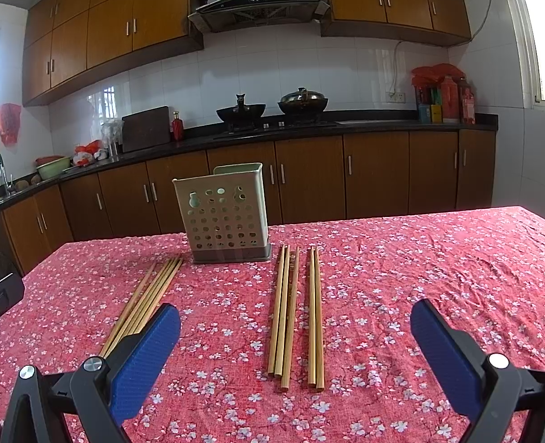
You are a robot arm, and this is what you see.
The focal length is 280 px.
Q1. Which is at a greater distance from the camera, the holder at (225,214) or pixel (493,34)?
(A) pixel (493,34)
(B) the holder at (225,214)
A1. (A)

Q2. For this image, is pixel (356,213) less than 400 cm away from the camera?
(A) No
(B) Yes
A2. (B)

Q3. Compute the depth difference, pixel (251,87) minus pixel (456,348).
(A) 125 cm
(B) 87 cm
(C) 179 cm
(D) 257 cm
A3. (C)

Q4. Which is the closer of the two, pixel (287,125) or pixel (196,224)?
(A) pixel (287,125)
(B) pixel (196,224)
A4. (B)

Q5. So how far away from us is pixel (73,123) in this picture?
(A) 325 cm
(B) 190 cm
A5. (B)

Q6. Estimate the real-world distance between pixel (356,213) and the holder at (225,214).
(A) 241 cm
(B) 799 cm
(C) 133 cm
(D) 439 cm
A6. (C)

